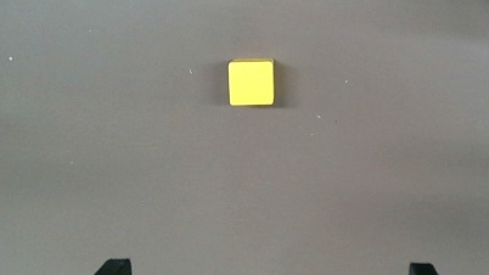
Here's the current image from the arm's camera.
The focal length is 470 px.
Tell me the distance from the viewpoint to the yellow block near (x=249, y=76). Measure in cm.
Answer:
Estimated at 53.4 centimeters.
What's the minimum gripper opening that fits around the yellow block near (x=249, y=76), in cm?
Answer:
Roughly 5.0 centimeters.
